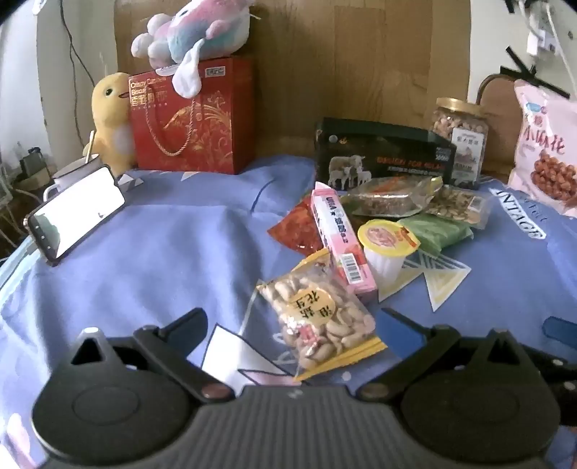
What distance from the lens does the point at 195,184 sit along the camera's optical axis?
14.58 inches

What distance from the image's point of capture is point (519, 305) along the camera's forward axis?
0.180 m

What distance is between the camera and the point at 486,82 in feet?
1.109

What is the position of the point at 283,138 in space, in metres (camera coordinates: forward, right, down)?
(0.488, -0.023, -0.211)

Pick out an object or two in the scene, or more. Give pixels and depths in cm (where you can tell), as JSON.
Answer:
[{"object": "clear peanut bag", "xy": [319, 318]}, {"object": "propped phone", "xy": [78, 213], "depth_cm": 27.4}, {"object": "red gift bag", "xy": [191, 115], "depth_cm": 36.1}, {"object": "blue cloth", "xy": [173, 253], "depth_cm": 25.0}, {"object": "pink carton", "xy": [341, 242], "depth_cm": 20.3}, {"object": "jelly cup", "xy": [386, 245], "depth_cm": 18.5}]

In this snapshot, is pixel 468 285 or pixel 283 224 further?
pixel 283 224

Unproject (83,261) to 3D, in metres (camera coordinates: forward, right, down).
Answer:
(0.238, -0.243, 0.016)

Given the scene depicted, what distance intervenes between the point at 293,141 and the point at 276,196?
0.211 meters

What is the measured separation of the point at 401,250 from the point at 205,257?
17.1 cm

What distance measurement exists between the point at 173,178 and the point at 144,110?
140 millimetres

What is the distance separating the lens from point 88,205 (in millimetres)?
289

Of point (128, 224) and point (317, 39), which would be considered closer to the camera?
point (128, 224)

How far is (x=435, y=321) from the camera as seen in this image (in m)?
0.180

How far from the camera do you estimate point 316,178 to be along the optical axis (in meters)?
0.356

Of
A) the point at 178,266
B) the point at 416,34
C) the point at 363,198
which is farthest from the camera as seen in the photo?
the point at 416,34

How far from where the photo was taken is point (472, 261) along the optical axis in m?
0.229

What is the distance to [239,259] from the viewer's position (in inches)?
9.27

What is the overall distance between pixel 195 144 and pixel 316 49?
272 millimetres
